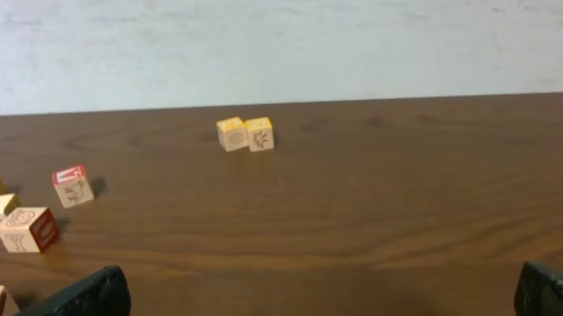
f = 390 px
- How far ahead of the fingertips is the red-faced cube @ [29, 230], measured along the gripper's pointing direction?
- 20.6 centimetres
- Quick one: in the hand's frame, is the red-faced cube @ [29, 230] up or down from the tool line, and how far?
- down: 12.9 centimetres
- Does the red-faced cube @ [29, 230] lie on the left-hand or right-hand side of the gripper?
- left
